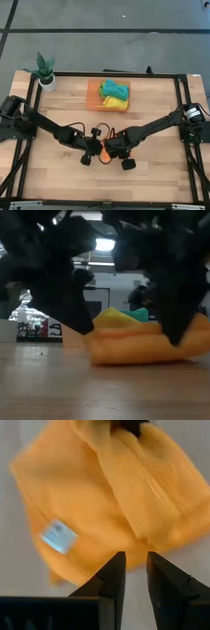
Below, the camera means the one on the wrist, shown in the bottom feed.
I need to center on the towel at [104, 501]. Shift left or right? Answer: Left.
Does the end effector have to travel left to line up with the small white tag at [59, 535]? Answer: Yes.
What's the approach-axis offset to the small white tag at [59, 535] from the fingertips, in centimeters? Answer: Approximately 4.6 centimeters.
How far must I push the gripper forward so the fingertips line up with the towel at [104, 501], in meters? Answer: Approximately 0.057 meters.
